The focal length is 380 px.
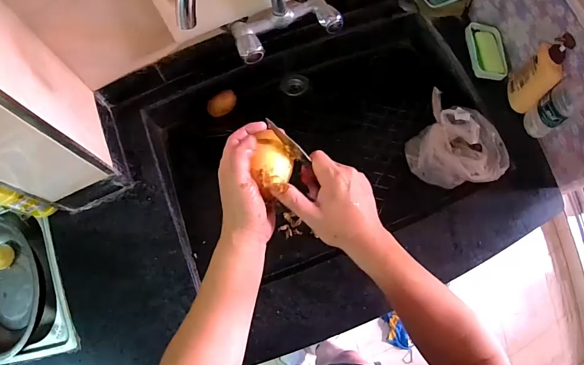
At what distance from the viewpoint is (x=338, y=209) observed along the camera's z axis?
1.375 ft

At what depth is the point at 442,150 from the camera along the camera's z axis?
658 millimetres

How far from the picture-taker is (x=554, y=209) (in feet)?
2.14

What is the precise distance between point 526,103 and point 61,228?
989mm

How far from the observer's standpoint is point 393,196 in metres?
0.74

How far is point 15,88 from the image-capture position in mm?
337

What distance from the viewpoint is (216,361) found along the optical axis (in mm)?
383

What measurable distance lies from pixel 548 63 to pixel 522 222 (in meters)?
0.31

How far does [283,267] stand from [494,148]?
0.47 metres

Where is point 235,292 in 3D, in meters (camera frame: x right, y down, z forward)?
(-0.061, 0.122, 0.402)

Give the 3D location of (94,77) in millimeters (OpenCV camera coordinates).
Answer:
(-364, -203, 614)

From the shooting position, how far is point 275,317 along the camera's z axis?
0.61 m

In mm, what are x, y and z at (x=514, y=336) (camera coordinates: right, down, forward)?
(957, 612, 1260)

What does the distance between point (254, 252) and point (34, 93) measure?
347 millimetres

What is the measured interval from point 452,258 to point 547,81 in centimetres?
38.3

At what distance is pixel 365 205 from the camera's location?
1.434 ft

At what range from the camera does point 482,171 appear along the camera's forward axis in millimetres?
626
